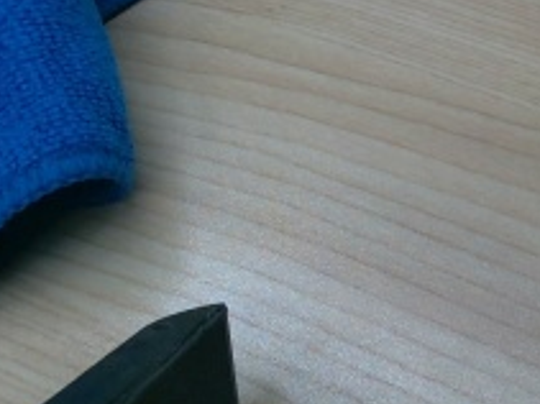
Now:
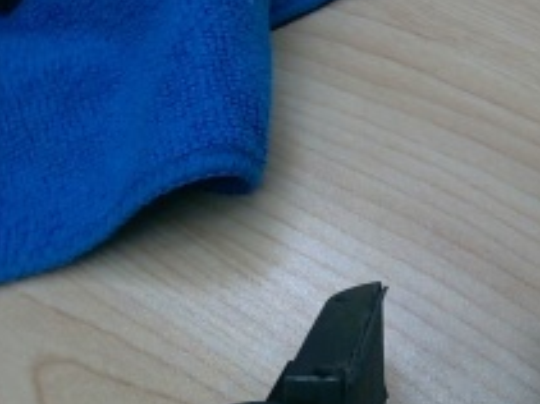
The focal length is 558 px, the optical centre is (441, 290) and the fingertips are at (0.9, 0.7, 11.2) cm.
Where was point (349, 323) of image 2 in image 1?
[143, 359]
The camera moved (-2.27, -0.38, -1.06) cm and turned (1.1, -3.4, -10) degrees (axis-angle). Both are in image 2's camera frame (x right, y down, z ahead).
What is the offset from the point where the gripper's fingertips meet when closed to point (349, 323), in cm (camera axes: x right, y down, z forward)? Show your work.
Match in image 1: (143, 359)
Lens distortion: small
Without the rotation = (143, 359) rotated by (-1.1, 3.4, 10) degrees = (176, 319)
Parallax in x = 176 - 349 = -173 px
Pixels from centre = 176 - 441 = -265 px
Depth = (focal length * move right - pixels from centre * move ahead) / parallax = (558 * (-2.27) - (-265) * (-1.06)) / (-173) = (-1266.66 - 280.9) / (-173) = -1547.56 / (-173) = 8.9 cm
Right of the camera = (x - centre x) * depth / focal length = (349 - 441) * 8.9 / 558 = -1.5 cm
Down from the camera = (y - centre y) * depth / focal length = (323 - 290) * 8.9 / 558 = 0.5 cm
From the fingertips = (right, down, depth) - fingertips = (-1.5, 0.5, 8.9) - (0.9, 0.7, 11.2) = (-2.4, -0.2, -2.3) cm
Would closing now pinch that exact spot? maybe
